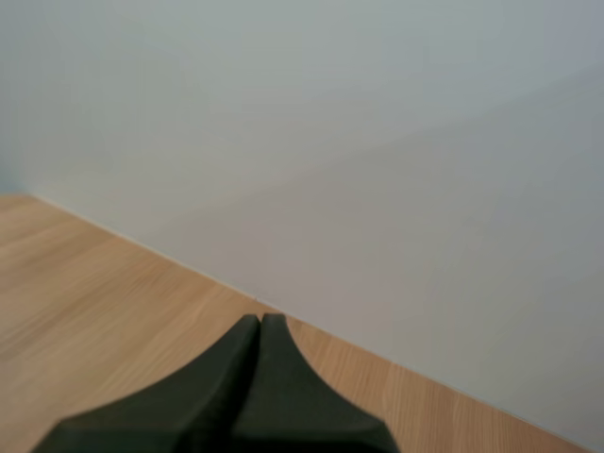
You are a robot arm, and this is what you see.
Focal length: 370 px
**What depth would a depth sensor at the camera report for the surface at 306,260?
A) 45.9 centimeters
B) 89.2 centimeters**
A

**What distance is the surface at 226,128 from the camera at?
A) 9.9 centimeters
B) 42.5 centimeters
C) 26.2 centimeters
D) 16.1 centimeters**
B

**Find the depth of the surface at 387,252.
A) 82.3 centimeters
B) 41.2 centimeters**
B

**Given 56 centimeters, is the surface at 390,240 nearer the camera than that?
A) No
B) Yes**
B

**How far into the scene is the surface at 251,60, counting from the camera?
A) 78.8 centimeters
B) 8.9 centimeters
C) 18.4 centimeters
D) 38.1 centimeters**
D

**Depth of the surface at 477,276 from the viewer?
A) 58.7 centimeters
B) 38.4 centimeters**
B

**Check whether the distance from the camera to the surface at 322,85 exceeds 80 centimeters.
A) Yes
B) No**
B

**Quick check: how far is the surface at 251,60 from the surface at 390,240?
A) 99.3 centimeters
B) 24.2 centimeters
C) 49.0 centimeters
D) 12.0 centimeters**
B

